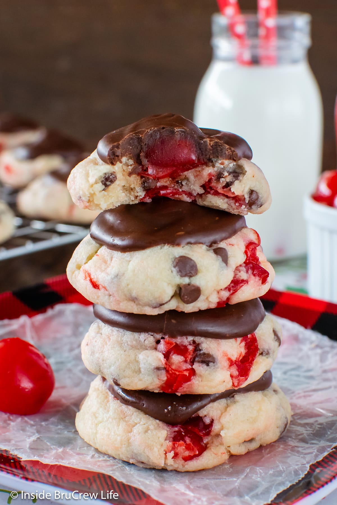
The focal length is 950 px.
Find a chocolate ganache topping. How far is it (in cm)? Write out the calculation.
Pixel: (190, 320)
Opposite edges: (95, 316), (263, 319)
Size in pixels = √((263 - 95)² + (319 - 316)²) = 168 px
True size ≈ 5.4 cm
Distance = focal length × true size / size in pixels = 950 × 5.4 / 168 = 30.5 cm
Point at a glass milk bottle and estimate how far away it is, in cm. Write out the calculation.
Pixel: (269, 119)
Opposite edges: (248, 14), (293, 256)
Size in pixels = √((293 - 248)² + (256 - 14)²) = 246 px
True size ≈ 13.3 cm
Distance = focal length × true size / size in pixels = 950 × 13.3 / 246 = 51.4 cm
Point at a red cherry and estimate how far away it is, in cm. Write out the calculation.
Pixel: (170, 156)
Opposite edges: (146, 159), (196, 152)
Size in pixels = √((196 - 146)² + (159 - 152)²) = 50 px
True size ≈ 1.5 cm
Distance = focal length × true size / size in pixels = 950 × 1.5 / 50 = 28.5 cm
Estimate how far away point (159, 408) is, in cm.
30.9
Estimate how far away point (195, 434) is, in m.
0.312
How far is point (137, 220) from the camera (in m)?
0.301
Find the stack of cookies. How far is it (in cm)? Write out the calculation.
Pixel: (175, 298)
Opposite edges: (163, 116), (188, 470)
Size in pixels = √((188 - 163)² + (470 - 116)²) = 355 px
True size ≈ 11.4 cm
Distance = focal length × true size / size in pixels = 950 × 11.4 / 355 = 30.5 cm
